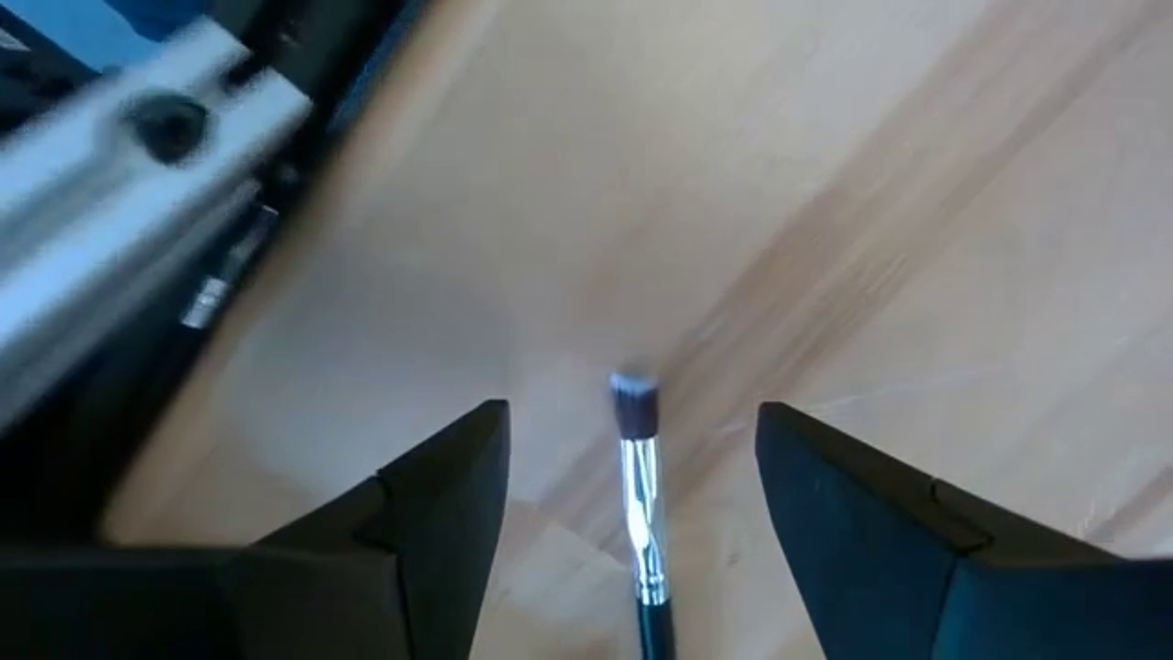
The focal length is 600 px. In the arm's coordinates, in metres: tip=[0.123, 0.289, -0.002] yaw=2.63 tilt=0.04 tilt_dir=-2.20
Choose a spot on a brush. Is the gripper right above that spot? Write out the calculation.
Brush: at (638, 486)
Where the gripper would land: (637, 406)
Offset right in the image ≈ 0.000 m
Offset up in the image ≈ -0.019 m
Image right, in the arm's axes = (cos(yaw), sin(yaw)) = (cos(2.63), sin(2.63)) = (-0.872, 0.490)
Image up, in the arm's axes = (-sin(yaw), cos(yaw)) = (-0.490, -0.872)
Move = offset right × image right + offset up × image up = 0.000 × (-0.872, 0.490) + (-0.019) × (-0.490, -0.872) = (0.009, 0.017) m
Goal = tip + move = (0.123, 0.289) + (0.009, 0.017) = (0.132, 0.306) m
Length of the move = √(0.009² + 0.017²) = 0.019 m
Lined up (within 0.02 m)? 0.019 < 0.02, so yes
